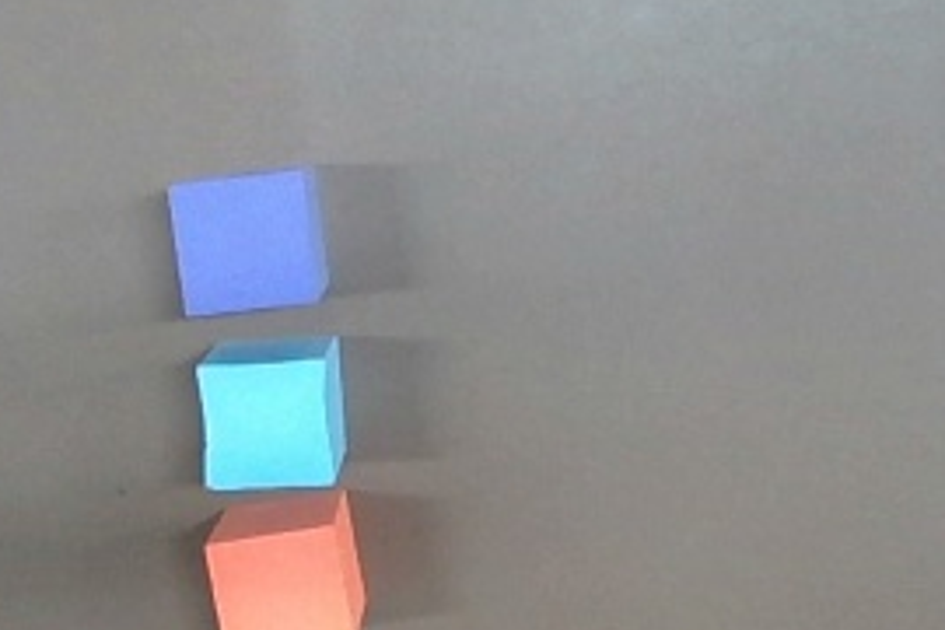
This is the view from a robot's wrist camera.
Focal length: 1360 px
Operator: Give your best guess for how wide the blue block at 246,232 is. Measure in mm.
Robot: 68 millimetres
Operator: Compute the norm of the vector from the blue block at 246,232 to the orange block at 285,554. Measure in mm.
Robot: 152 millimetres
